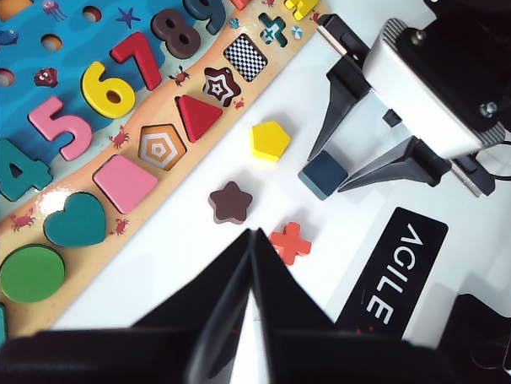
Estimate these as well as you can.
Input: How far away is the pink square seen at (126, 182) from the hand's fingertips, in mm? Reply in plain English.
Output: The pink square seen at (126, 182) is 161 mm away.
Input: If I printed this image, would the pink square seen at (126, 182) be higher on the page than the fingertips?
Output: Yes.
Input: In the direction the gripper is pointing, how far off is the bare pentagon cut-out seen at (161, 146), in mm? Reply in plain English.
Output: Around 154 mm forward.
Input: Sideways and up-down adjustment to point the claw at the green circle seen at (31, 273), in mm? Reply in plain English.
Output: 143 mm to the left and 73 mm down.
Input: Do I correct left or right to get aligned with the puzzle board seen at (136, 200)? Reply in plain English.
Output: Left, as far as I can tell.
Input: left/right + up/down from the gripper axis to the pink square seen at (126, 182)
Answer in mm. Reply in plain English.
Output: The alignment correction needed for the pink square seen at (126, 182) in the gripper frame is 101 mm to the left and 39 mm down.
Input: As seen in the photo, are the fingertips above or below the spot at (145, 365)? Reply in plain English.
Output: The fingertips appear above the spot at (145, 365) in the photo.
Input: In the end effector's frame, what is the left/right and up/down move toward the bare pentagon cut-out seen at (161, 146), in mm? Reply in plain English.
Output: Aligning the claw with the bare pentagon cut-out seen at (161, 146) in the gripper frame takes 86 mm to the left and 26 mm down.
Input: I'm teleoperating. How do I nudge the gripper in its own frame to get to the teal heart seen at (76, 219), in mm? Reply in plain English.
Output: Using the gripper's own axes, the move from the fingertips to the teal heart seen at (76, 219) is 126 mm to the left, 53 mm down and 92 mm forward.
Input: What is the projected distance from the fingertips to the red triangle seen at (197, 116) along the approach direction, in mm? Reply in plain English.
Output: Still 172 mm.
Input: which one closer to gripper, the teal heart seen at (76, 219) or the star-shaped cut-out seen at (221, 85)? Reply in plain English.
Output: closer: the teal heart
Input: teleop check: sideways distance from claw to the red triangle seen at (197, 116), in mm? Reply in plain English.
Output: Just about 60 mm to the left.
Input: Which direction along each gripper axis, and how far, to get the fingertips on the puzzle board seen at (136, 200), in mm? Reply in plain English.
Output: The TCP reaches the puzzle board seen at (136, 200) after a tool-frame translation of 95 mm to the left, 51 mm down and 115 mm forward.
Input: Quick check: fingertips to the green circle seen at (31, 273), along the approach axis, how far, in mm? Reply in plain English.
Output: Approx. 62 mm.
